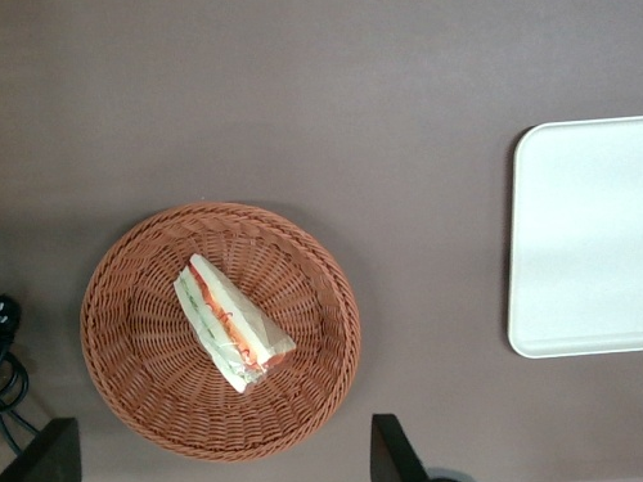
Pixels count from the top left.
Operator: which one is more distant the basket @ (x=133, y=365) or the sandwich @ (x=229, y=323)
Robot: The basket is further.
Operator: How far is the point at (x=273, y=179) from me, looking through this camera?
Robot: Close to 53.7 centimetres.
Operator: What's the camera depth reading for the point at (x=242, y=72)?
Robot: Roughly 51.2 centimetres.
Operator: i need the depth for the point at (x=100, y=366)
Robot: The camera is 52.0 centimetres from the point at (x=100, y=366).
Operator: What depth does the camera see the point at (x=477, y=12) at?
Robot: 51.3 centimetres or so.
